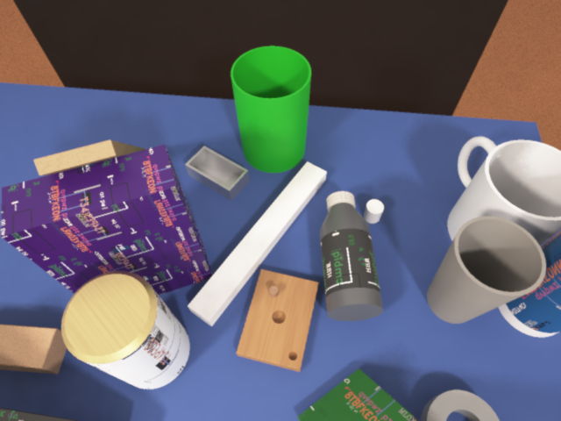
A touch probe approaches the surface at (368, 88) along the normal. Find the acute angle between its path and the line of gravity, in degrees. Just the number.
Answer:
90
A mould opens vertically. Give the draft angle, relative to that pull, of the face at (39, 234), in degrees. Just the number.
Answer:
0
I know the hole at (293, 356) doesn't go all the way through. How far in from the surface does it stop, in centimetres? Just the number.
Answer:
0.5
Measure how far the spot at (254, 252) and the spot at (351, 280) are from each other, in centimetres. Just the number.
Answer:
10.9
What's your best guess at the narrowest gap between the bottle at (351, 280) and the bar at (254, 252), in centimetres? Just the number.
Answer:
2.4
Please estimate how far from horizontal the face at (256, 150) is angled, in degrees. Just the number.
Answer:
89
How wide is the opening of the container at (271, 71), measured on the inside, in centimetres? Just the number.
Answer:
7.8
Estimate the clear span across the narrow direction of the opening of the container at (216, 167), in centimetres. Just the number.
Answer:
2.9
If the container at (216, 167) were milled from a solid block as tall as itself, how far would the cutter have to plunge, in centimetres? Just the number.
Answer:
1.8
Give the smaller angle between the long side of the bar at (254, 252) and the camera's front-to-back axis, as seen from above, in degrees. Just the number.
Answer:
36
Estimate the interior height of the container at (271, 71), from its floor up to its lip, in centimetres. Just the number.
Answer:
11.5
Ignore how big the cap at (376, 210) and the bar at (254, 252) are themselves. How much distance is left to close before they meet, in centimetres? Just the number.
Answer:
6.1
